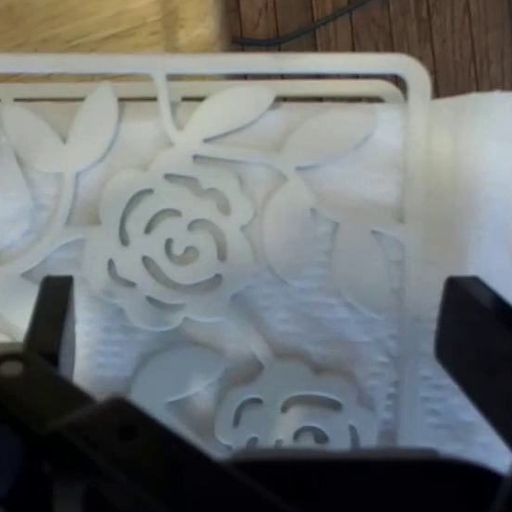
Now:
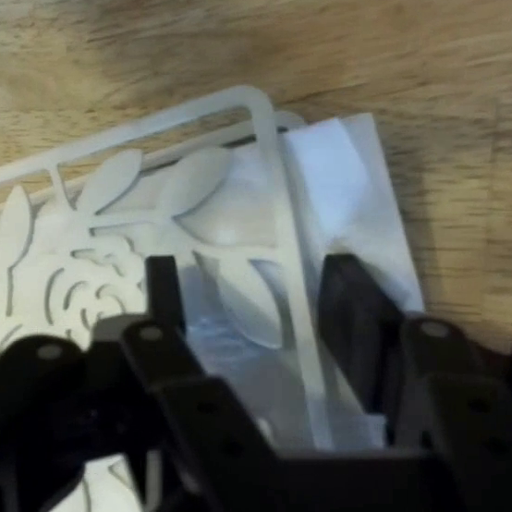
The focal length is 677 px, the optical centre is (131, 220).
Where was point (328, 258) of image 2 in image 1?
moved
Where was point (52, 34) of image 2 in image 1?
out of view
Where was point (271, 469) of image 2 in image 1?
on the gripper
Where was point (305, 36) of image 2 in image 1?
out of view
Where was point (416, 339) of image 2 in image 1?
on the gripper
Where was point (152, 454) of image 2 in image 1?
on the gripper
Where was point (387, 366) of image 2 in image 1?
on the gripper
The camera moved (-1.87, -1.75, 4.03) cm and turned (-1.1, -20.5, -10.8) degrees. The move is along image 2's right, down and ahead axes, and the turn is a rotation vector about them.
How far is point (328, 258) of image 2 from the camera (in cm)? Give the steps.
Same point in image 1: it moved, so can't triangulate
Estimated depth: about 16.8 cm
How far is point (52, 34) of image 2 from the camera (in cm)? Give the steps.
Same point in image 1: out of view, so can't triangulate
Estimated depth: about 25.9 cm
